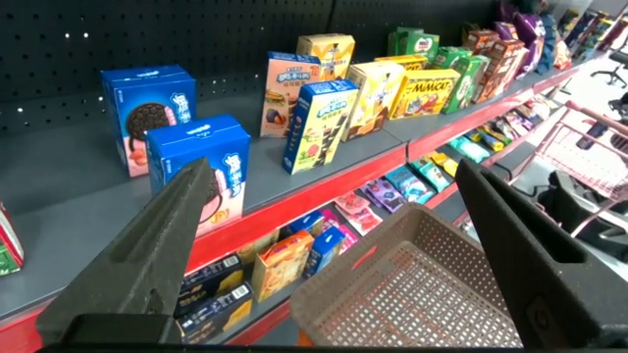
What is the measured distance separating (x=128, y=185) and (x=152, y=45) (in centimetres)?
25.0

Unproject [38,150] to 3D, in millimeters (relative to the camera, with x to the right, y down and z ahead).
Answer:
(-401, -36, 469)

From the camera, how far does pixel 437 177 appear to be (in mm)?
1371

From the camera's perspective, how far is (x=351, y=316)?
1.757 feet

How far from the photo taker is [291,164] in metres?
0.528

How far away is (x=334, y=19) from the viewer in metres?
0.757

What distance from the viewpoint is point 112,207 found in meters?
0.428

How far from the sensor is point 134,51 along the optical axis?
1.737 ft

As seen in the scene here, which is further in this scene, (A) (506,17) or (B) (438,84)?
(A) (506,17)

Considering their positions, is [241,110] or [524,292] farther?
[241,110]

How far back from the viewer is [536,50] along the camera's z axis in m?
1.216

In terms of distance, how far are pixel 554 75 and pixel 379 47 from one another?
40.09 inches

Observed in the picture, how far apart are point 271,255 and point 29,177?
0.462 meters

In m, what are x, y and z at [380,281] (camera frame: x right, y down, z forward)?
(0.128, 0.199, 0.596)

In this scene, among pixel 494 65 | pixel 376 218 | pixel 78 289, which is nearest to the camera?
pixel 78 289

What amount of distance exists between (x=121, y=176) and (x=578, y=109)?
161.6cm

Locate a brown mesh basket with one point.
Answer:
(412, 284)

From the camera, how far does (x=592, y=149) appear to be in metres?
1.694
